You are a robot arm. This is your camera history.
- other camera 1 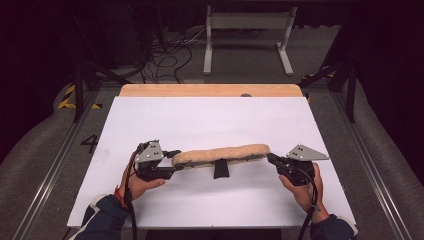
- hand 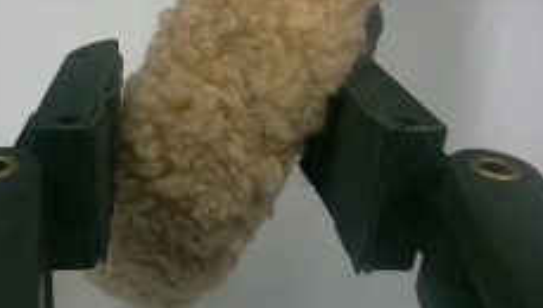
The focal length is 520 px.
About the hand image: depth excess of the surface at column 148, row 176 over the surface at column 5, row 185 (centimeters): 2.9
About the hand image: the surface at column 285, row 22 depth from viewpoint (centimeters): 9.2
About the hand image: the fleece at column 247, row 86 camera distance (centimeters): 9.3
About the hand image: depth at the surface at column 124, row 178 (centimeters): 9.8
